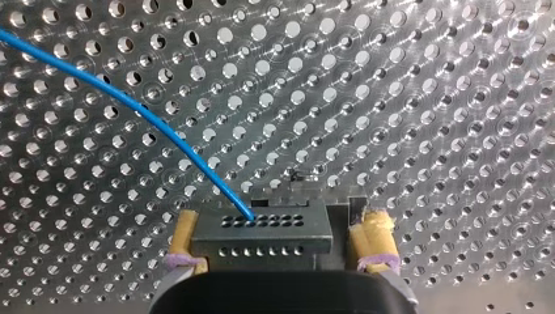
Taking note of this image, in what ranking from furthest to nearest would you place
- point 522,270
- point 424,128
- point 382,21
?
point 522,270, point 424,128, point 382,21

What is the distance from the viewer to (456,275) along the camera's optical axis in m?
0.339

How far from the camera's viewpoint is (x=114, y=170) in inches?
12.43

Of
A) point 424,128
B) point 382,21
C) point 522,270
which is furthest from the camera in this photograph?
point 522,270

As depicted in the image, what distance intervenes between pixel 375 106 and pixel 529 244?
0.579ft

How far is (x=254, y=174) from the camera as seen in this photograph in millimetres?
313

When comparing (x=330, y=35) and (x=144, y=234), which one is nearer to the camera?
(x=330, y=35)

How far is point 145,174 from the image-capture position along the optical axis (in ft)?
1.040

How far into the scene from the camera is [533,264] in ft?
1.084

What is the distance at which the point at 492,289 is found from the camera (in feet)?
1.127

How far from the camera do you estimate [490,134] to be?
28.7cm

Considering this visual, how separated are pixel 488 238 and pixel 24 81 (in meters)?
0.375

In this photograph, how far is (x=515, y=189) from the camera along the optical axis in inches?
11.94

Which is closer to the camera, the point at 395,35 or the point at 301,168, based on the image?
the point at 395,35

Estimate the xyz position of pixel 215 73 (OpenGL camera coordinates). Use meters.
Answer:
(-0.045, 0.067, -0.279)

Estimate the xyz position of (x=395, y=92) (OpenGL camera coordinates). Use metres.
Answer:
(0.082, 0.053, -0.278)

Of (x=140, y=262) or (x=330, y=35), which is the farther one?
(x=140, y=262)

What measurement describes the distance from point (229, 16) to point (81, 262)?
0.819 ft

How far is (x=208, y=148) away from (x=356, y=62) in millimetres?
126

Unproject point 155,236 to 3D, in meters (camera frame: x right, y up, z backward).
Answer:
(-0.107, -0.059, -0.340)

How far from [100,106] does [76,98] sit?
0.017 metres

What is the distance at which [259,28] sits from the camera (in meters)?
0.265

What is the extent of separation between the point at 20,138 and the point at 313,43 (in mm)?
232
